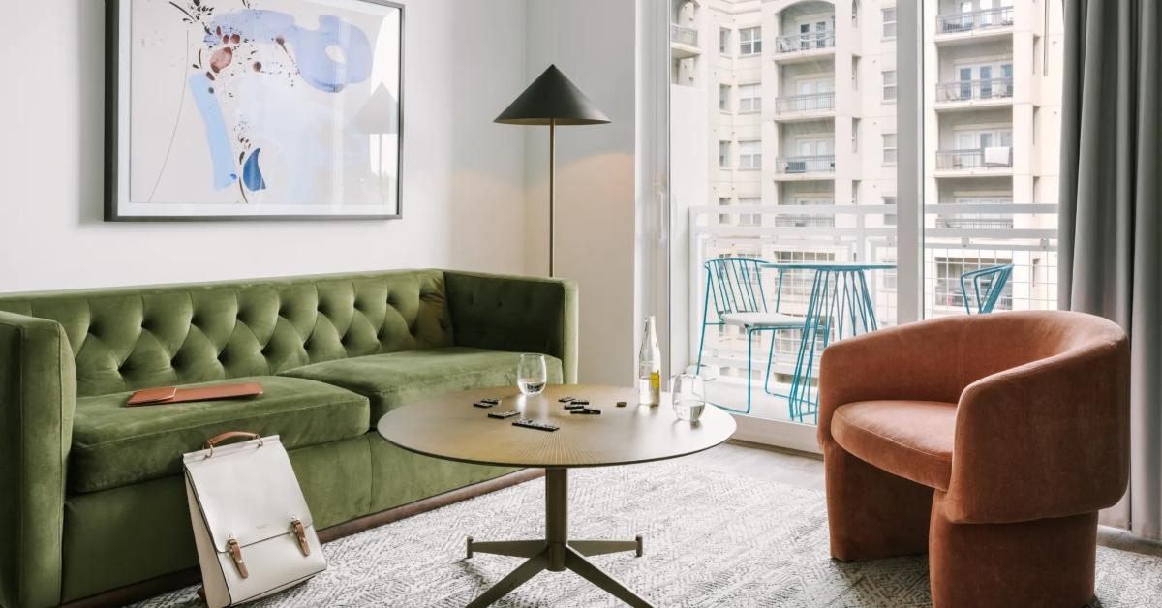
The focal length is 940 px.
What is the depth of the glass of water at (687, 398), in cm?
235.2
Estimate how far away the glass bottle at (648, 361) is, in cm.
256.8
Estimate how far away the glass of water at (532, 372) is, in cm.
254.9
